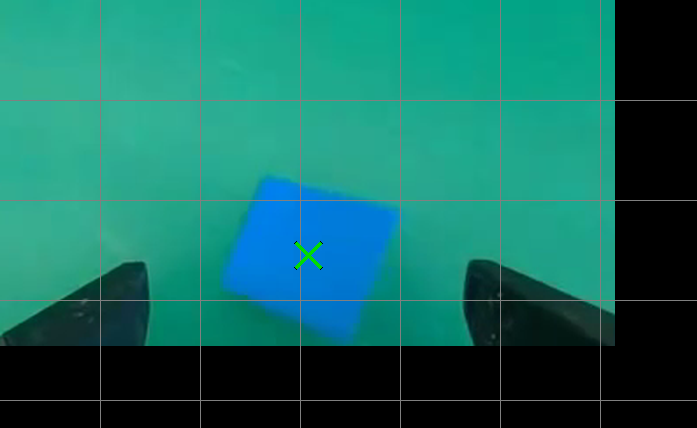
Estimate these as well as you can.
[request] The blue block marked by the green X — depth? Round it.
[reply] About 13 centimetres.
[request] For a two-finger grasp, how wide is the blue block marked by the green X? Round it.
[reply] About 3 centimetres.
